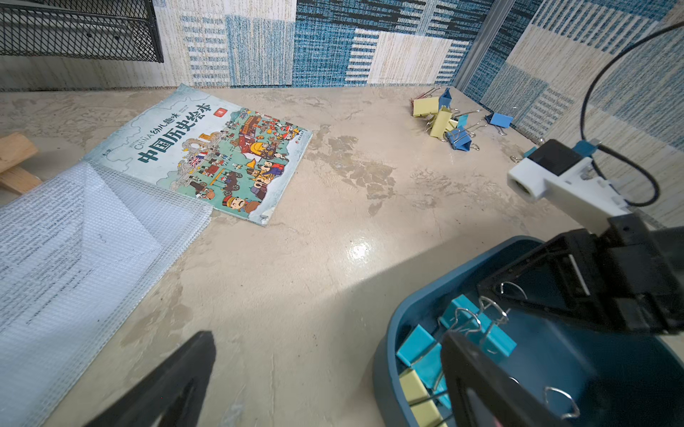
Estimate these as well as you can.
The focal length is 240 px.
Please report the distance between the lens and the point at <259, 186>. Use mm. ~299 mm
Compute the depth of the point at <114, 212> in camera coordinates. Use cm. ~23.6 cm
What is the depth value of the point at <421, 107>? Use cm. ~52.0 cm
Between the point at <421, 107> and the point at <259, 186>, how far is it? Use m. ~0.403 m
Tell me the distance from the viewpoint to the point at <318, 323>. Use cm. ~21.5 cm
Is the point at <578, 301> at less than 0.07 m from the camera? No
